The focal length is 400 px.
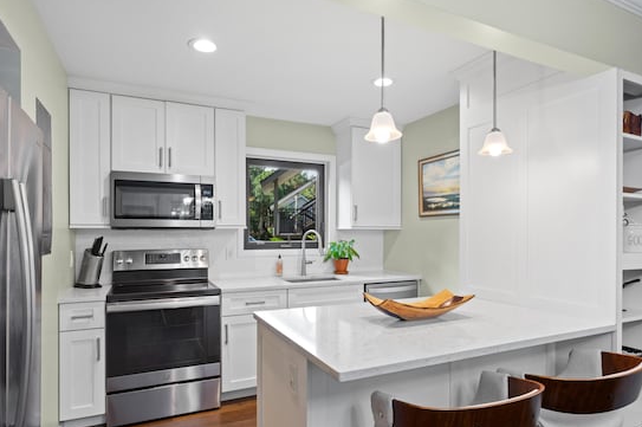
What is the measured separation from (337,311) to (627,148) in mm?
1869

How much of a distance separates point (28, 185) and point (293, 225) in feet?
9.86

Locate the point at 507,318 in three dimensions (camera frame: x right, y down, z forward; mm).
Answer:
(889, 504, 1893)

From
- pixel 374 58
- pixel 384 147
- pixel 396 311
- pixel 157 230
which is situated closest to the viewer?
pixel 396 311

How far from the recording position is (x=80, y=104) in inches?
114

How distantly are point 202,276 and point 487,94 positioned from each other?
2623 millimetres

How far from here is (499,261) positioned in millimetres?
2446

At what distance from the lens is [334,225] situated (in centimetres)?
418

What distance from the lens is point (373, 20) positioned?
7.01ft

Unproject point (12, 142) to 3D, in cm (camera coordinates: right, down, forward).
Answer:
(-83, -19, 106)

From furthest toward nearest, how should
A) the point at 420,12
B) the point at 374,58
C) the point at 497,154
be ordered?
the point at 374,58
the point at 497,154
the point at 420,12

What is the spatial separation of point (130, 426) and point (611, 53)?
359cm

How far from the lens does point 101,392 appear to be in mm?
2581

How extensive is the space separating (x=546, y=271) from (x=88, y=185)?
3.09 meters

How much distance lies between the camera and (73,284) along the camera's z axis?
298 centimetres

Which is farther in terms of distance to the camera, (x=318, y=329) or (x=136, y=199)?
(x=136, y=199)

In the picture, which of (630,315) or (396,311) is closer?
(396,311)

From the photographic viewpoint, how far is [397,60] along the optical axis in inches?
103

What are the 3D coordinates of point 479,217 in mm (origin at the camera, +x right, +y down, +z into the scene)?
(1021, 26, 2586)

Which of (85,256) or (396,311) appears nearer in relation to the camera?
(396,311)

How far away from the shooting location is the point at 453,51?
248cm

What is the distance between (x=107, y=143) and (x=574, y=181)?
3058 mm

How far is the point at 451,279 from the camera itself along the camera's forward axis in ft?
11.4
